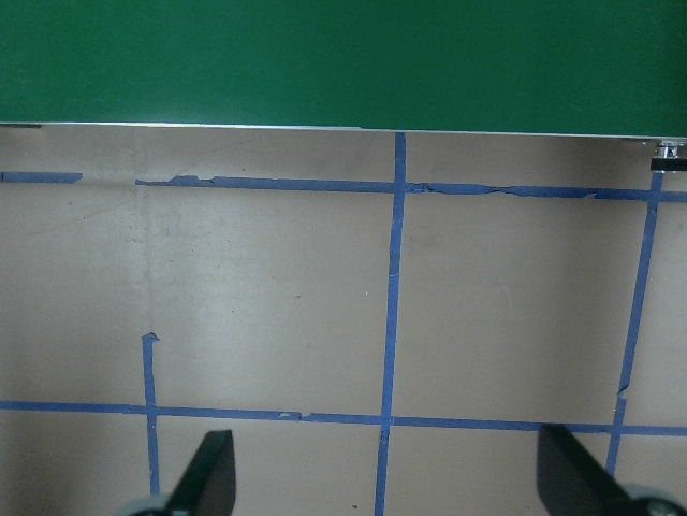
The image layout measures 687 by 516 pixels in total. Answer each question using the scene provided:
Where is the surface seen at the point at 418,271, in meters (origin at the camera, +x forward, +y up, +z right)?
(0.484, -0.014, 0.068)

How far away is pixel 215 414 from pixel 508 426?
0.31 meters

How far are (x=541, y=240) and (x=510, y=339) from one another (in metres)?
0.10

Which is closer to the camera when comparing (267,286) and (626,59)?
(626,59)

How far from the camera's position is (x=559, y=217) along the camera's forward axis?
47.0cm

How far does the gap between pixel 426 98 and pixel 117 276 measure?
1.115ft

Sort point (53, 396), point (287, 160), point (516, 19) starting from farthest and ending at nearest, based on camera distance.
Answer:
1. point (53, 396)
2. point (287, 160)
3. point (516, 19)

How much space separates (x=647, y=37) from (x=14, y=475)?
2.422 feet

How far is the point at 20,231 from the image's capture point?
19.07 inches

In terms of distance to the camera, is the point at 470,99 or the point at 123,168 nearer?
the point at 470,99

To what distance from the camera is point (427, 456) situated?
0.52 m

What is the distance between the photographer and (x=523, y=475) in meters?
0.53

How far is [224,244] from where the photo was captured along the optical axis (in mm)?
482

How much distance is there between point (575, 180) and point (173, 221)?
15.08 inches

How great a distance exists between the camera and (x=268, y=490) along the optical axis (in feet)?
1.76

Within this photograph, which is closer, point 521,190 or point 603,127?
point 603,127

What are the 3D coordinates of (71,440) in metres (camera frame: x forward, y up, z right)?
(0.530, -0.196, -0.297)

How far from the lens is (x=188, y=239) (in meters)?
0.48

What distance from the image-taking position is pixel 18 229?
484 mm

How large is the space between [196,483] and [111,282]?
428mm

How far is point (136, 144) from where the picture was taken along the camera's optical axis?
1.525 ft

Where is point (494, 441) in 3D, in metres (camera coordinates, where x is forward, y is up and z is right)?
(0.518, -0.192, 0.153)

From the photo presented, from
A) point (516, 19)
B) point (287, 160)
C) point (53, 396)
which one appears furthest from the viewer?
point (53, 396)
